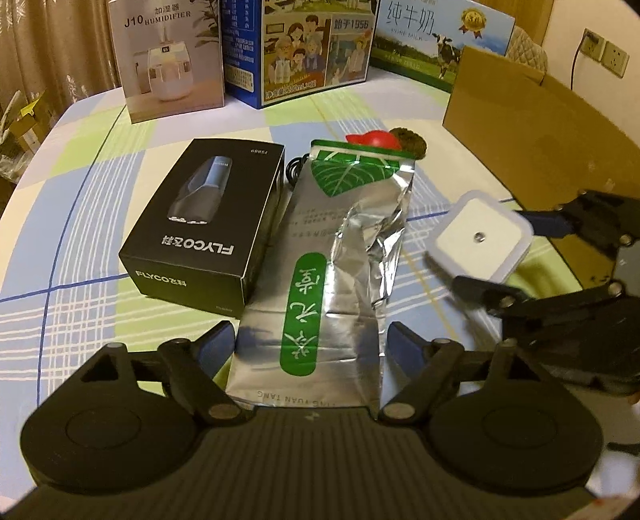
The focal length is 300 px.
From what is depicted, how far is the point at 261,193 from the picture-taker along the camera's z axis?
18.5cm

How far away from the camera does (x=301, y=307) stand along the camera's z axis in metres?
0.145

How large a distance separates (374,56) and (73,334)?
63.2 cm

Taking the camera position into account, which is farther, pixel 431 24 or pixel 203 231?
pixel 431 24

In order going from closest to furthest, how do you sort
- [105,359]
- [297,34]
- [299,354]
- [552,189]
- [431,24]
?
[105,359]
[299,354]
[552,189]
[297,34]
[431,24]

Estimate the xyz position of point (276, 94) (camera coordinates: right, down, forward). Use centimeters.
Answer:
(-4.6, -20.6, 34.6)

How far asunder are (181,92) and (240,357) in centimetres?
32.9

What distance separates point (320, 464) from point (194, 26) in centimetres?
38.5

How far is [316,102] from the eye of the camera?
368 millimetres

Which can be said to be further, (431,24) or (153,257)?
(431,24)

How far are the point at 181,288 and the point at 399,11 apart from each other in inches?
22.55

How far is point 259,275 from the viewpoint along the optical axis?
17.0 cm

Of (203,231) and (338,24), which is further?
(338,24)

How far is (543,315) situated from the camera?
108mm

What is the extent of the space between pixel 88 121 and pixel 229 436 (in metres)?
0.497

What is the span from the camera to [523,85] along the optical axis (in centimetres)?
21.2

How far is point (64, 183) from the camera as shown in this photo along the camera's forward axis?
244 millimetres

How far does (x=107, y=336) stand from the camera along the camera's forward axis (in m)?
0.156

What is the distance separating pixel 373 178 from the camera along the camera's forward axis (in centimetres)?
18.5

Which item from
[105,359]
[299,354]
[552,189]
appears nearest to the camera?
[105,359]

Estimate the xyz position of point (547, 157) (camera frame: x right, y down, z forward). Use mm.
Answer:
(233, -95, 217)

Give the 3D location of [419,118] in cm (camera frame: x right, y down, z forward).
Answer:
(15.0, -19.0, 37.0)

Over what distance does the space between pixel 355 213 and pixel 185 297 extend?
112 mm
